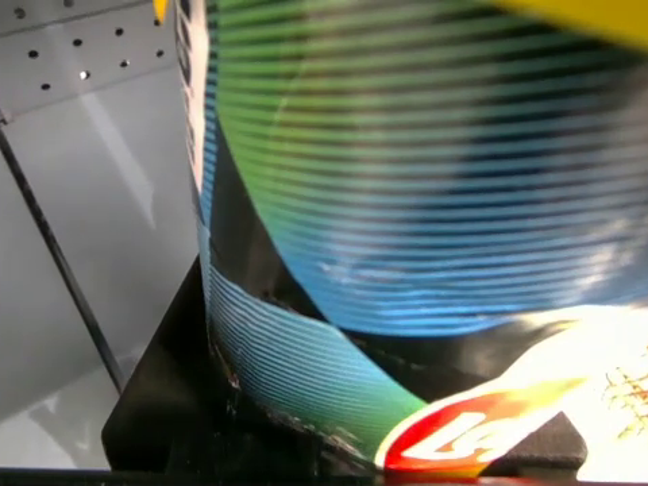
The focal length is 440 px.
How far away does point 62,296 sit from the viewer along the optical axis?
19.6cm

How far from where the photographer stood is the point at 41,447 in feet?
0.55

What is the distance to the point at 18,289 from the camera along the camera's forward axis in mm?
189

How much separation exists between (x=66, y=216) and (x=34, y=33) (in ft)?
0.34

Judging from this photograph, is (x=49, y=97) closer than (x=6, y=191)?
No

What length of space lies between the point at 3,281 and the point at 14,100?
0.377ft

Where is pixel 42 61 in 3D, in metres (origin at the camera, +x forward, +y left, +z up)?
(0.236, 0.157, 0.102)

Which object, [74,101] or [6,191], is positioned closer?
[6,191]

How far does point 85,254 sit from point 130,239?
22 mm

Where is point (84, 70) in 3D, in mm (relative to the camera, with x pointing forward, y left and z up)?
(256, 144, 103)

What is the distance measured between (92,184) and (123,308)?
72mm

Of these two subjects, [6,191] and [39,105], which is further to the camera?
[39,105]

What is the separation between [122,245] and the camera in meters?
0.22

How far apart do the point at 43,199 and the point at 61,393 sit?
0.10 metres

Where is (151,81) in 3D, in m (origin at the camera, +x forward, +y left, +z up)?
(0.283, 0.112, 0.105)

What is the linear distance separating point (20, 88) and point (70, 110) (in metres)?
0.03

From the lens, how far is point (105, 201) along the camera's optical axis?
0.23 m

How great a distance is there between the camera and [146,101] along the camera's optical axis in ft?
0.90

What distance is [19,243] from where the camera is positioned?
0.20 m

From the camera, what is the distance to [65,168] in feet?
0.74

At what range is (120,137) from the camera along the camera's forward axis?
25.2 cm
